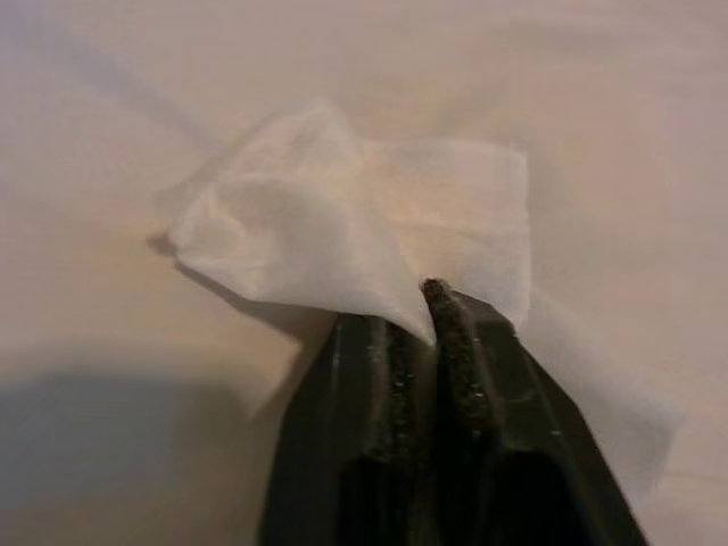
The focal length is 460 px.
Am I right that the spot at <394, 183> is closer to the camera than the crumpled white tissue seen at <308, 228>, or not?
no
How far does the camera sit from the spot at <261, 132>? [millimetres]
100 millimetres from the camera.
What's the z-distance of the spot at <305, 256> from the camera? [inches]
About 3.4 inches.
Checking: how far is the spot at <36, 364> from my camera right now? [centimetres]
7.8 centimetres, roughly.
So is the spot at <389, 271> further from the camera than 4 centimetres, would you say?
yes
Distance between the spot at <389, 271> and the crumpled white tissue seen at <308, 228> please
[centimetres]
roughly 1.8 centimetres
